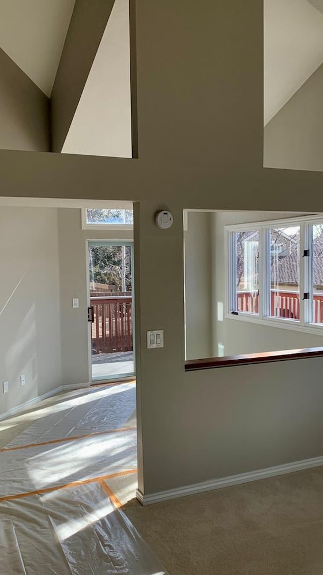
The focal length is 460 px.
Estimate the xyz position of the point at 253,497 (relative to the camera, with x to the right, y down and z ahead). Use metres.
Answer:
(0.63, 1.43, 3.10)

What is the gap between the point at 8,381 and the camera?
4.80 metres

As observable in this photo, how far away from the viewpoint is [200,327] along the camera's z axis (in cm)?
690

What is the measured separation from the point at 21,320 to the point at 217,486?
110 inches

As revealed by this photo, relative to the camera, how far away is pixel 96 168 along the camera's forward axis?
9.47ft

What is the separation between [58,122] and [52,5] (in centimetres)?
112

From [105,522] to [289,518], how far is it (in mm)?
1144

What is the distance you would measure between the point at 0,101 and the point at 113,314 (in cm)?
300

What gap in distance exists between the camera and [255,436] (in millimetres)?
3381

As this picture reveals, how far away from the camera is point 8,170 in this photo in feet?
8.77

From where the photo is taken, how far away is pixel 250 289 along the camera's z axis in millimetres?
6098

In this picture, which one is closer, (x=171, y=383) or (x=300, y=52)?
(x=171, y=383)

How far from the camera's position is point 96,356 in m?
6.16

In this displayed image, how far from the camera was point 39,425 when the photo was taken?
4.52m

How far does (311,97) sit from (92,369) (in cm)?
413

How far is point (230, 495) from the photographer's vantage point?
314 centimetres

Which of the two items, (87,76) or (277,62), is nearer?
(87,76)

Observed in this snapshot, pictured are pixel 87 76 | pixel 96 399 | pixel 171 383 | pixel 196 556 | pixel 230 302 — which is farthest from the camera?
pixel 230 302

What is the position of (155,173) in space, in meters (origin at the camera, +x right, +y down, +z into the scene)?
(-0.04, -0.74, 3.04)

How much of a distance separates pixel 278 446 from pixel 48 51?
13.1ft

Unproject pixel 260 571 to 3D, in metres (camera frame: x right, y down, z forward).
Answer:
(0.52, 1.47, 2.35)

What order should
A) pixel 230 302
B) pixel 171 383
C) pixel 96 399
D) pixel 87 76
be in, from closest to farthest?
1. pixel 171 383
2. pixel 87 76
3. pixel 96 399
4. pixel 230 302
